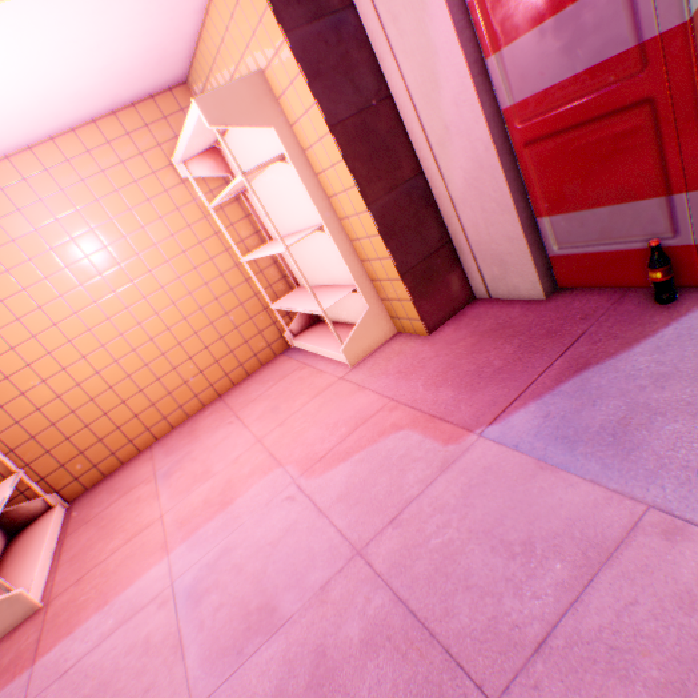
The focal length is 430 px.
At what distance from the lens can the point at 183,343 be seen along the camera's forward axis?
4130 millimetres

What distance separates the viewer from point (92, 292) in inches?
148

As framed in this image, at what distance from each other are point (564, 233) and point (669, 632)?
6.63 ft

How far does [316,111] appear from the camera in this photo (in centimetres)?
259

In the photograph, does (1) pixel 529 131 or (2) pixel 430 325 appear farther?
(2) pixel 430 325

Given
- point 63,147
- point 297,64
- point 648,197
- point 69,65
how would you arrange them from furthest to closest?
point 63,147 → point 69,65 → point 297,64 → point 648,197

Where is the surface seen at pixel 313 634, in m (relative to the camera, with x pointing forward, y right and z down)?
(1.48, -0.12, 1.01)

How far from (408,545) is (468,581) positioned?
11.6 inches

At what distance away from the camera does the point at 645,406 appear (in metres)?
1.59

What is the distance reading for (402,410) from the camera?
2.43 metres

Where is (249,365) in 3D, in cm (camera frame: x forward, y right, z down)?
(443, -101, 18)

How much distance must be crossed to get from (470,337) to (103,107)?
3372 millimetres

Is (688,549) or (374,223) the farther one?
(374,223)

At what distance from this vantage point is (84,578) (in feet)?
8.53

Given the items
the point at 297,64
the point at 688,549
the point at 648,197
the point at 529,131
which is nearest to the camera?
the point at 688,549

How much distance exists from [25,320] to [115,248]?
2.94 feet

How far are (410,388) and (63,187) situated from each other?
10.6ft

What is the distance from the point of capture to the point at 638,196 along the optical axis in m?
1.97

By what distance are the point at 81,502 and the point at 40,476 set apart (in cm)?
43

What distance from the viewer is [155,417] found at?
4.09 meters

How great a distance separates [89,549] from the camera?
2.89 m

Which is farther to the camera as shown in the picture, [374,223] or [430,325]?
[430,325]

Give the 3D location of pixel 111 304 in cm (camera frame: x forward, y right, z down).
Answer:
(384, -206, -38)
